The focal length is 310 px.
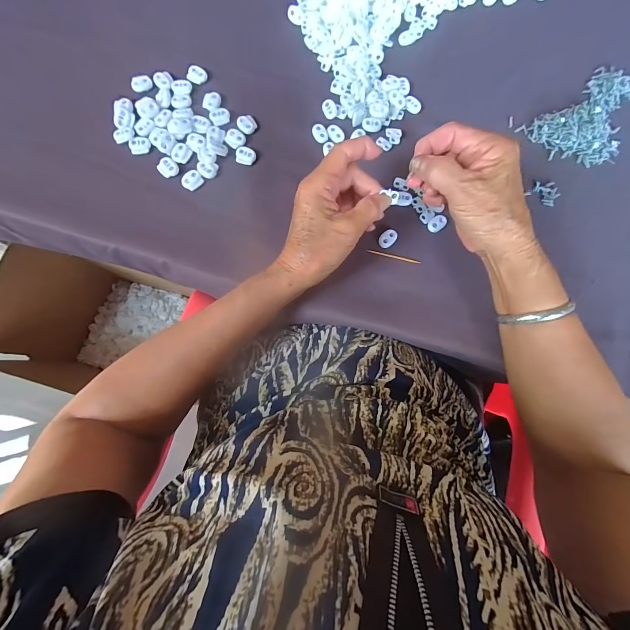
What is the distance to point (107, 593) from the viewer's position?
133mm

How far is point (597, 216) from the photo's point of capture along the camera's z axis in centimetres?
36.3

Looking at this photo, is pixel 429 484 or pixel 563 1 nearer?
pixel 429 484

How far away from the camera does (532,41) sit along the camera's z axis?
0.405 m

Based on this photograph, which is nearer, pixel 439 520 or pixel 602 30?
pixel 439 520

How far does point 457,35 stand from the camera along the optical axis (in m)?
0.399

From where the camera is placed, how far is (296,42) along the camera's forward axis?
14.94 inches

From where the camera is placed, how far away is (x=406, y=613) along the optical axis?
0.461 feet

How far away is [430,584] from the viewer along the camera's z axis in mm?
152

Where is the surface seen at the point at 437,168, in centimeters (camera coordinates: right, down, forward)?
(9.8, -11.7, 24.9)

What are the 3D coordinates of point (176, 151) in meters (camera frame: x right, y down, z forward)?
(-0.152, -0.180, 0.344)

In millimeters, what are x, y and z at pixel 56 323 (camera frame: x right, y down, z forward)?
(-562, 19, 677)

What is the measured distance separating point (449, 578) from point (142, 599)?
144 mm

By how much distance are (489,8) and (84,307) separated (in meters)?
0.923

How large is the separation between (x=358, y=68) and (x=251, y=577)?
0.473 m

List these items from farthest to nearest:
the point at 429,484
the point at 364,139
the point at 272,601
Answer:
the point at 364,139 → the point at 429,484 → the point at 272,601

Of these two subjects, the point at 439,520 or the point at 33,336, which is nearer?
the point at 439,520

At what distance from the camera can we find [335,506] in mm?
169

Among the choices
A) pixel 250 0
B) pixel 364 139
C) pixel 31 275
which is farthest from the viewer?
pixel 31 275

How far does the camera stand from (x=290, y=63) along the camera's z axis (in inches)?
14.81

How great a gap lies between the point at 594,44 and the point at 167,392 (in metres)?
0.656

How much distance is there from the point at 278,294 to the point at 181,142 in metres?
0.222

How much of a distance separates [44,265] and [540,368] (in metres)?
0.818
